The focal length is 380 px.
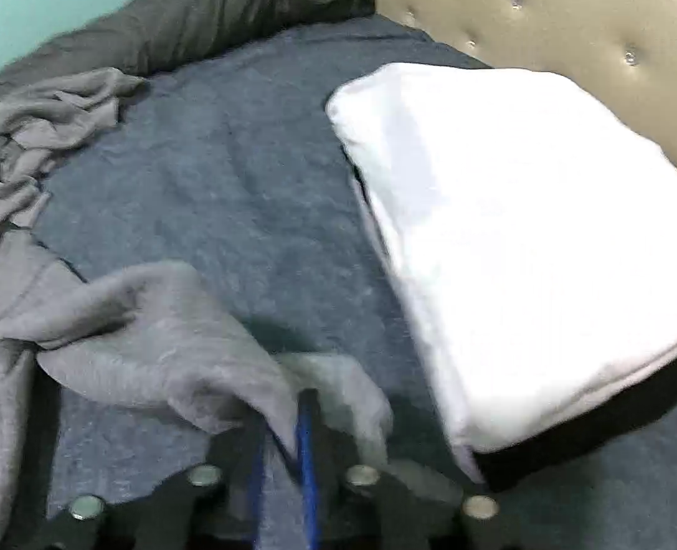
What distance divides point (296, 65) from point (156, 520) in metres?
0.671

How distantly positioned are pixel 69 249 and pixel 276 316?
11.97 inches

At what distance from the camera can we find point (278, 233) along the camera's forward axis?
0.333 metres

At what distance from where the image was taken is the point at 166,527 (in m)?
0.053

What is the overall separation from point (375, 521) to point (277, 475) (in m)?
0.166

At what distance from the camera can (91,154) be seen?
21.16 inches

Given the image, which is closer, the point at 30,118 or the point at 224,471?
the point at 224,471

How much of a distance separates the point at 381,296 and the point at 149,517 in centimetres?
22.3

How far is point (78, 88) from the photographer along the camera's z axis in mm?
594

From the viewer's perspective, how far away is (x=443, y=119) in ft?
0.672

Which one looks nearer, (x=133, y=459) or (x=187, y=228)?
(x=133, y=459)

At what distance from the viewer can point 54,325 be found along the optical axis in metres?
0.214

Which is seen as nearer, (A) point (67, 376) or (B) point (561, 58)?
(A) point (67, 376)

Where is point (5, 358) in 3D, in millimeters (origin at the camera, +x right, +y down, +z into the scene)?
(-290, 68, 237)

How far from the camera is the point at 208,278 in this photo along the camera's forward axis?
31.5cm

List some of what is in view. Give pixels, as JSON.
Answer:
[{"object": "folded white garment", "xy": [542, 250]}]

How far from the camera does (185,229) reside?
363 millimetres

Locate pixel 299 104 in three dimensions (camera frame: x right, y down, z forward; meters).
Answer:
(-0.046, -0.234, 0.486)
